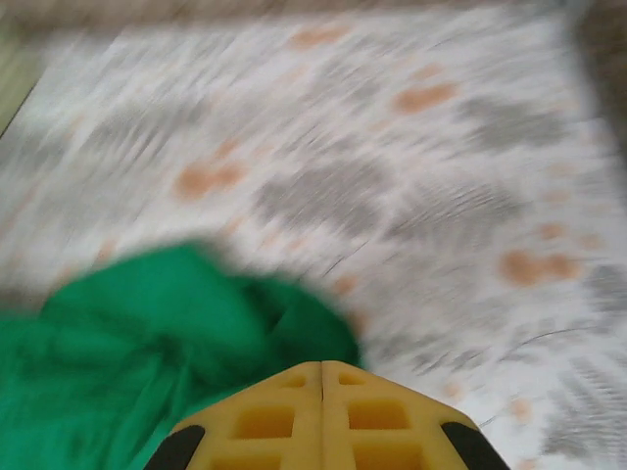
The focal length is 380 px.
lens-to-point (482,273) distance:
382 millimeters.
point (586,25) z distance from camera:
540 millimeters.
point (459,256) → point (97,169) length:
432 millimeters.
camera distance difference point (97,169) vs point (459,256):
71 millimeters.
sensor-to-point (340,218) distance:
416 millimeters.
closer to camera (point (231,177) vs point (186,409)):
Point (186,409).
